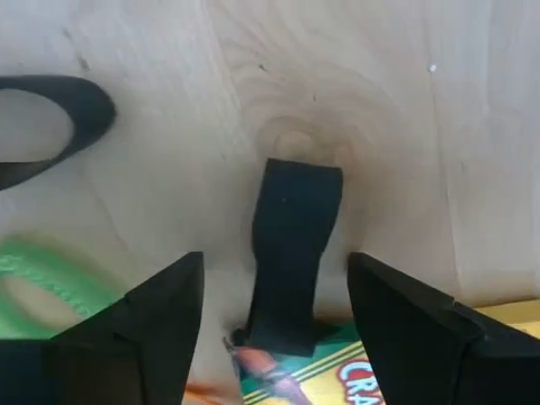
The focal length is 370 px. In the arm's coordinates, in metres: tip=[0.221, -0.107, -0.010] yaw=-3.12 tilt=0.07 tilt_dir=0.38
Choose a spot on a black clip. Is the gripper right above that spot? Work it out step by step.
Black clip: at (289, 258)
Going straight down, the gripper lands at: (275, 269)
Error right in the picture ≈ 0.002 m
Error up in the picture ≈ 0.014 m
Picture right, in the arm's axes = (cos(yaw), sin(yaw)) = (cos(-3.12), sin(-3.12)) = (-1.000, -0.022)
Picture up, in the arm's axes = (-sin(yaw), cos(yaw)) = (0.022, -1.000)
Move = error right × picture right + error up × picture up = 0.002 × (-1.000, -0.022) + 0.014 × (0.022, -1.000) = (-0.002, -0.014) m
Goal = tip + move = (0.221, -0.107) + (-0.002, -0.014) = (0.219, -0.121) m
Length of the move = √((-0.002)² + (-0.014)²) = 0.014 m
Lined up (within 0.02 m)? 0.014 < 0.02, so yes
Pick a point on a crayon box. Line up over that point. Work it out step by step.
Crayon box: at (338, 380)
Going straight down, the gripper lands at: (275, 269)
Error right in the picture ≈ 0.020 m
Error up in the picture ≈ -0.034 m
Picture right, in the arm's axes = (cos(yaw), sin(yaw)) = (cos(-3.12), sin(-3.12)) = (-1.000, -0.022)
Picture up, in the arm's axes = (-sin(yaw), cos(yaw)) = (0.022, -1.000)
Move = error right × picture right + error up × picture up = 0.020 × (-1.000, -0.022) + (-0.034) × (0.022, -1.000) = (-0.021, 0.034) m
Goal = tip + move = (0.221, -0.107) + (-0.021, 0.034) = (0.200, -0.073) m
Length of the move = √((-0.021)² + 0.034²) = 0.040 m
Lined up before the move (within 0.02 m)? 0.040 ≥ 0.02, so no
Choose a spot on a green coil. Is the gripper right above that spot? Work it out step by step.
Green coil: at (21, 289)
Going straight down, the gripper lands at: (275, 269)
Error right in the picture ≈ -0.083 m
Error up in the picture ≈ -0.010 m
Picture right, in the arm's axes = (cos(yaw), sin(yaw)) = (cos(-3.12), sin(-3.12)) = (-1.000, -0.022)
Picture up, in the arm's axes = (-sin(yaw), cos(yaw)) = (0.022, -1.000)
Move = error right × picture right + error up × picture up = -0.083 × (-1.000, -0.022) + (-0.010) × (0.022, -1.000) = (0.083, 0.012) m
Goal = tip + move = (0.221, -0.107) + (0.083, 0.012) = (0.304, -0.095) m
Length of the move = √(0.083² + 0.012²) = 0.084 m
Lined up (within 0.02 m)? 0.084 ≥ 0.02, so no
